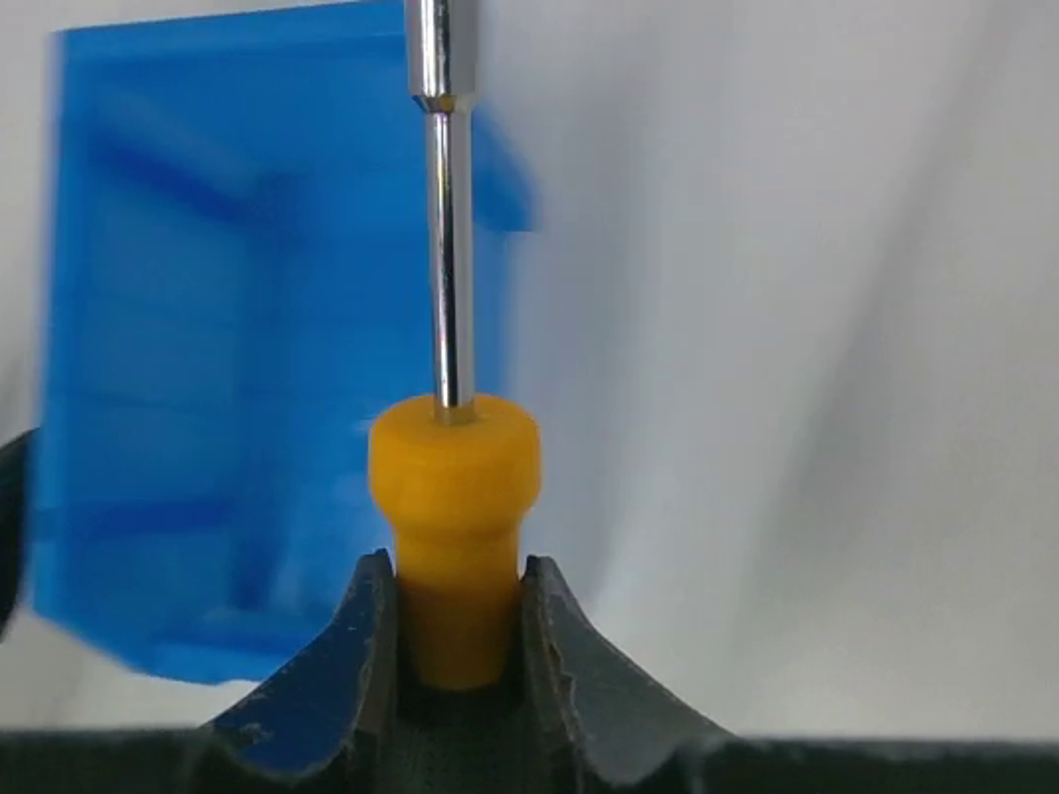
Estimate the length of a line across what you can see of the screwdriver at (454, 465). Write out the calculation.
Physical size: about 2.4 cm
Edges: (369, 465), (539, 465)
Apparent size = 539 - 369 = 170 px
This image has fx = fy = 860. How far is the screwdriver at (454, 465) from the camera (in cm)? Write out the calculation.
Distance = focal length * physical size / apparent size = 860 * 2.4 / 170 = 12.1 cm
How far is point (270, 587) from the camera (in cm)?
39.9
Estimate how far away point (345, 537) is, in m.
0.391
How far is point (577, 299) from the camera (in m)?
0.364
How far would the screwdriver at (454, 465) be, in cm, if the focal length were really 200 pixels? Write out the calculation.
Distance = focal length * physical size / apparent size = 200 * 2.4 / 170 = 2.8 cm
